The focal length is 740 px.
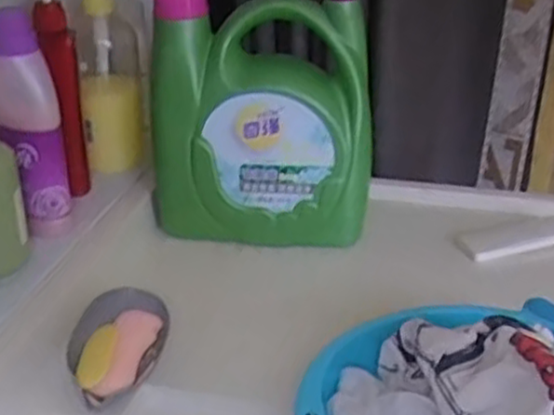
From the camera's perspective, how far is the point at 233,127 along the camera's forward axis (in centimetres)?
82.1

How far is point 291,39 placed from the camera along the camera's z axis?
3.692 feet

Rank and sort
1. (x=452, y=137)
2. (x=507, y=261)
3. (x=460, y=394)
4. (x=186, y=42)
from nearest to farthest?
(x=460, y=394), (x=186, y=42), (x=507, y=261), (x=452, y=137)

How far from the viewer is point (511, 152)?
135.7 cm

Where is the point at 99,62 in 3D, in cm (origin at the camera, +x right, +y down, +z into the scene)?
(-22.2, -18.0, 91.2)

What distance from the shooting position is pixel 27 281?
0.744 meters

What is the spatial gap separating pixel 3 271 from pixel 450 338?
43.6 centimetres

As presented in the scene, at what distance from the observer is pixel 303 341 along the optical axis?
0.912 meters

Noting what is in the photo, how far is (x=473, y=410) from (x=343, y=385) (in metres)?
0.117

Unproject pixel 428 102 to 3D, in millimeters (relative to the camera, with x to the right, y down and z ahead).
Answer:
(263, -182, 1288)

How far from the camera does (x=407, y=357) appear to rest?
55.5 centimetres

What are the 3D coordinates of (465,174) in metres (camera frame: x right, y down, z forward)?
(0.361, -0.063, 1.426)

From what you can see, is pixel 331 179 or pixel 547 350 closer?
pixel 547 350

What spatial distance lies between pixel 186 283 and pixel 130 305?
0.216 meters

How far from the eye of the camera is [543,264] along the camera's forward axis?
90.3 centimetres

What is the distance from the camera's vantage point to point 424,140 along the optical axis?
136.9cm

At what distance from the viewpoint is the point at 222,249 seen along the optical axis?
0.895 m

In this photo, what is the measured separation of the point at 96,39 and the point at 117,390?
1.501 ft

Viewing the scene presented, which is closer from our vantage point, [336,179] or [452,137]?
[336,179]

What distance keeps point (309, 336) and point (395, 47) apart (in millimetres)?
534

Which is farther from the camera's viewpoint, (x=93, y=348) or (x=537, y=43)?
(x=537, y=43)

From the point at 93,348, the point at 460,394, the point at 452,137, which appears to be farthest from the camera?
the point at 452,137

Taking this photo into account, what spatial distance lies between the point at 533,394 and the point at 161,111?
1.742 ft
